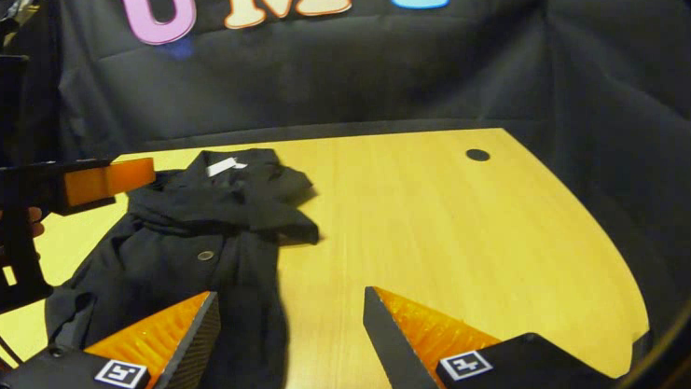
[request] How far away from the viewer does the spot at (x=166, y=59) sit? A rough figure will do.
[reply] 728 mm
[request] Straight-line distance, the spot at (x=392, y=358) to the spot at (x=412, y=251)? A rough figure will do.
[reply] 273 mm
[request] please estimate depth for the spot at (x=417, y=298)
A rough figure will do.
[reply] 310 mm
